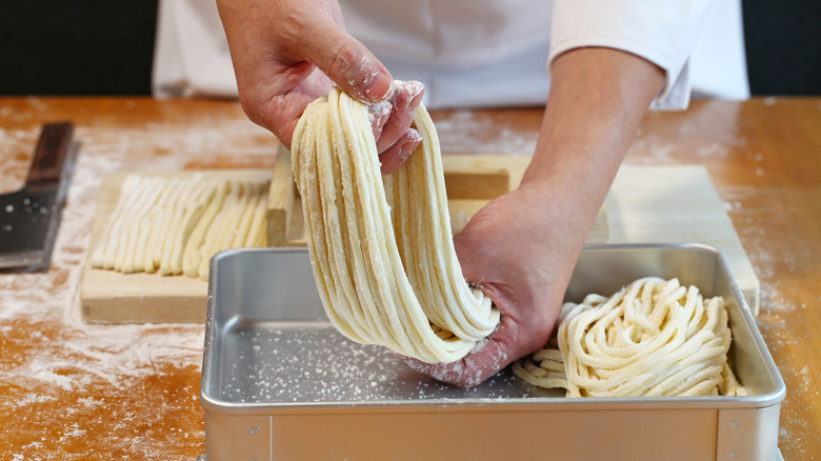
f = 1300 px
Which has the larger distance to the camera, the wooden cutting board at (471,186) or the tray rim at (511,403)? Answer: The wooden cutting board is further.
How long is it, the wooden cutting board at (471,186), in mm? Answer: 424 millimeters.
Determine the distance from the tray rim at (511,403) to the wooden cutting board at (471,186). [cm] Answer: I get 27.9 centimeters.
